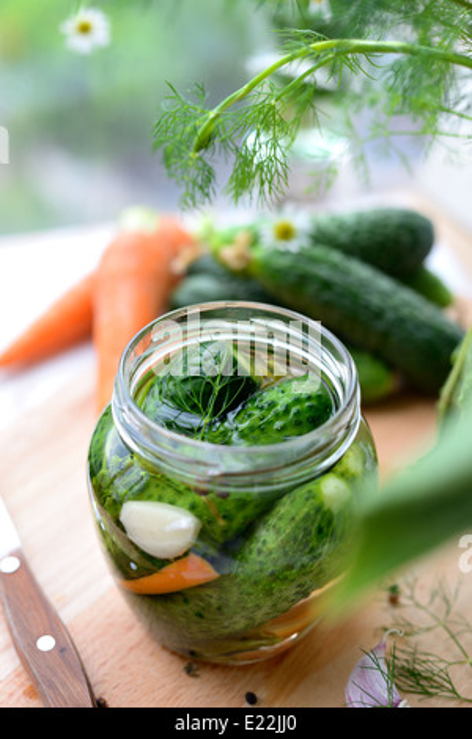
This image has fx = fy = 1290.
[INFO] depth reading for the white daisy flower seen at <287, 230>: 62.0 centimetres.
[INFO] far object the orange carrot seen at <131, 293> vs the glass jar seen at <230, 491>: The orange carrot.
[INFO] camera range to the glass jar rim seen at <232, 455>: 40.6 centimetres.
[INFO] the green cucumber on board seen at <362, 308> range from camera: 58.6 centimetres.
